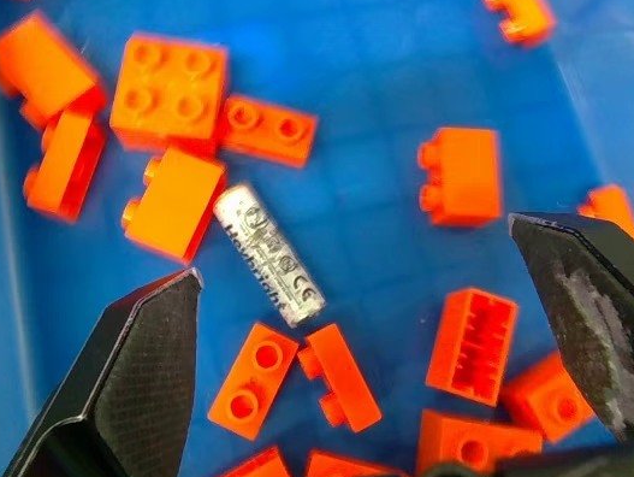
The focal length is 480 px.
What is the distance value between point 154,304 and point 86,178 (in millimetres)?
80

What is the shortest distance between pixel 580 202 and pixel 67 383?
7.11 inches

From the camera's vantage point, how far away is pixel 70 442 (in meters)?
0.060

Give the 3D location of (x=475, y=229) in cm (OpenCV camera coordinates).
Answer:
(5.7, -0.3, 17.1)

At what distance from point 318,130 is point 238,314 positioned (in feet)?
0.226

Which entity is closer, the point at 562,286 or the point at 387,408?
the point at 562,286

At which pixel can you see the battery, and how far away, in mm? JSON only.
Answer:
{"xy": [270, 252], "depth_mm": 142}

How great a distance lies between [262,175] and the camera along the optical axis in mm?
158

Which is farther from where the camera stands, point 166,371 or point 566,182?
point 566,182

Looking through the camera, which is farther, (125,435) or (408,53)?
(408,53)

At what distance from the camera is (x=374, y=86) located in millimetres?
175

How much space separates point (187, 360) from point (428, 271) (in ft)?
0.316

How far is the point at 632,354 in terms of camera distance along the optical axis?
6.8 cm

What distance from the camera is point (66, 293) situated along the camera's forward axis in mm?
138

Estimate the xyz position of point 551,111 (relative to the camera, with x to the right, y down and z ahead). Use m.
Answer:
(0.093, -0.050, 0.187)

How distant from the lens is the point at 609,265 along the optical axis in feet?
0.238

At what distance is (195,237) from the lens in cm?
14.3

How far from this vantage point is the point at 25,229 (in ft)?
0.452
